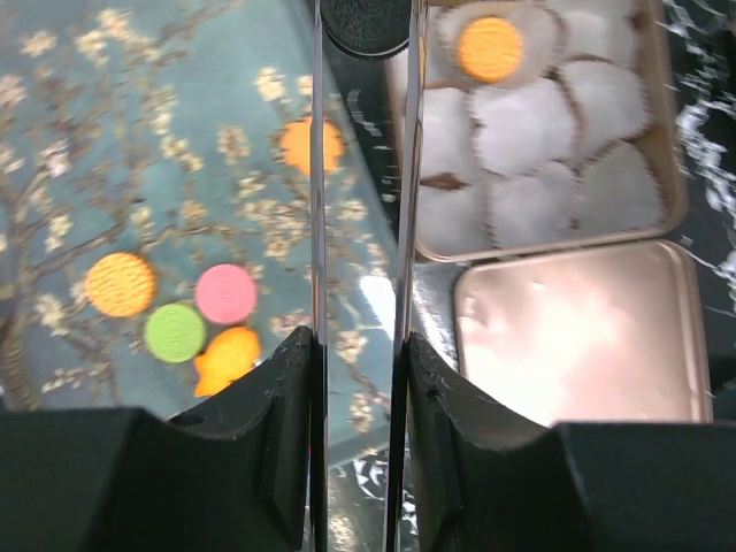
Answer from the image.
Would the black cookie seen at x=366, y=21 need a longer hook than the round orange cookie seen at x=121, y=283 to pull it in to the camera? No
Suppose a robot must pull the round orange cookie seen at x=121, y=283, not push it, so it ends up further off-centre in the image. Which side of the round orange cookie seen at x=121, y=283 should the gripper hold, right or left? Left
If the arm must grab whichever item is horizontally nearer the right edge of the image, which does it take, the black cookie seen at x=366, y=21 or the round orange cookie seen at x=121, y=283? The black cookie
